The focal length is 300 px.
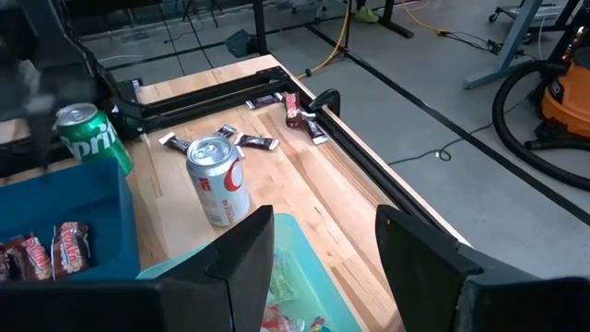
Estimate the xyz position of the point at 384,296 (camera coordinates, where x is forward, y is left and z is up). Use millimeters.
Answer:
(359, -101, -158)

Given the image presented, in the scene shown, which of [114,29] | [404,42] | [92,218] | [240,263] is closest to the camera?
[240,263]

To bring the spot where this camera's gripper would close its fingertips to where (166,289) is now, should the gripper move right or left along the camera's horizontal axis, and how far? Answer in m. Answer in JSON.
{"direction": "left", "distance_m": 0.027}

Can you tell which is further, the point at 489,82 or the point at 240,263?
the point at 489,82

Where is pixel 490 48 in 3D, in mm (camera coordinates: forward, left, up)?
(2653, -1707, 1053)

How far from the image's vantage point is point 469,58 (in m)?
2.53

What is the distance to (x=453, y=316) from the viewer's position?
6.1cm

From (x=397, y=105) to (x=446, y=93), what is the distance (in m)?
0.42

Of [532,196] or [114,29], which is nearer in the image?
[532,196]

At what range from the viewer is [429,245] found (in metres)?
0.07

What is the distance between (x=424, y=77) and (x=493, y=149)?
860mm

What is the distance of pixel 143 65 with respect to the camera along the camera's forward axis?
255.1cm

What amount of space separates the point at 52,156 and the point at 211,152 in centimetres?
36.1

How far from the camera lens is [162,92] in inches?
26.60

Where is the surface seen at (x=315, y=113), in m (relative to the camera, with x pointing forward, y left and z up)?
(0.589, -0.029, 0.102)

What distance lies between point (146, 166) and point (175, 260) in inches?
10.01

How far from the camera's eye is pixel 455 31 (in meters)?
2.90

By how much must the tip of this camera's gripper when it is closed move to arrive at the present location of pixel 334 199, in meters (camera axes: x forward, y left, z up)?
(0.352, -0.041, -0.034)

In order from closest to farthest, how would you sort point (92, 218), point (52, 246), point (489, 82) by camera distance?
1. point (52, 246)
2. point (92, 218)
3. point (489, 82)

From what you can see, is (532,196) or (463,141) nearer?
(532,196)

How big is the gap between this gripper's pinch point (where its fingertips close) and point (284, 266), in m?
0.29

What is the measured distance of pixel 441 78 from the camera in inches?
91.44

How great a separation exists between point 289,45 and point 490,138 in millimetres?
1859

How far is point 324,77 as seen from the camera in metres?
2.37

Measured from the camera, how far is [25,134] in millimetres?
573

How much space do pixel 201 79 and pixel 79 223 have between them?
1.388 ft

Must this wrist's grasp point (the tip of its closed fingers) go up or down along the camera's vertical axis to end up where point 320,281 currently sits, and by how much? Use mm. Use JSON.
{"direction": "down", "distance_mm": 115}
